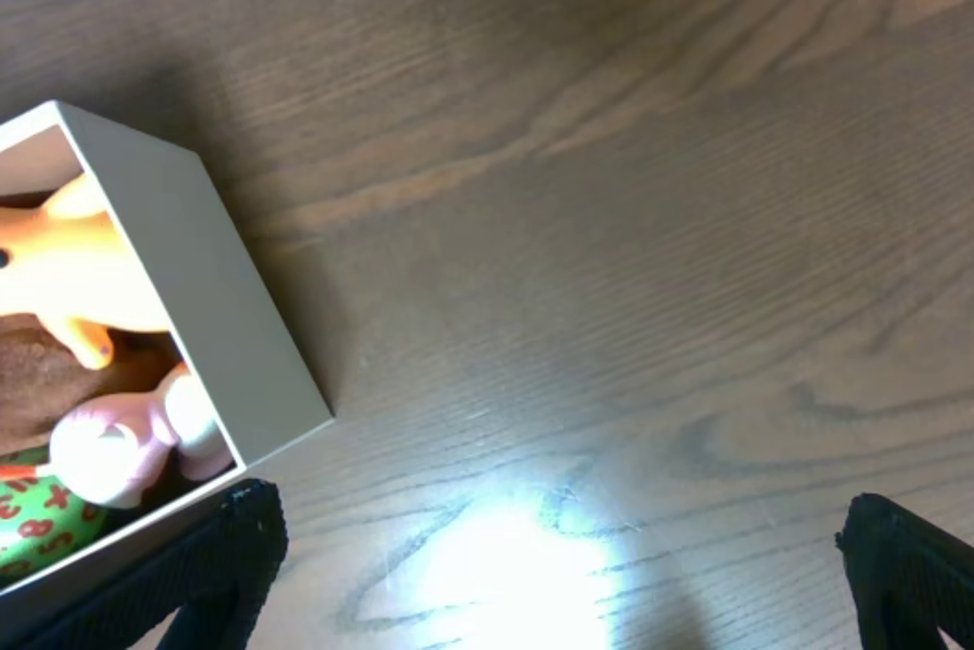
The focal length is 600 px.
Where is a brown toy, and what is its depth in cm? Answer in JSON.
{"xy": [34, 382], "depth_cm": 29.5}
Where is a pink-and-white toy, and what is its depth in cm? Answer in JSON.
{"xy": [115, 437], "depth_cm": 29.1}
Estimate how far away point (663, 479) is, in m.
0.362
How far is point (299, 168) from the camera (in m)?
0.362
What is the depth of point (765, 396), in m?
0.359
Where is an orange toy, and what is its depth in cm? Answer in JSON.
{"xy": [57, 271], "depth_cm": 29.5}
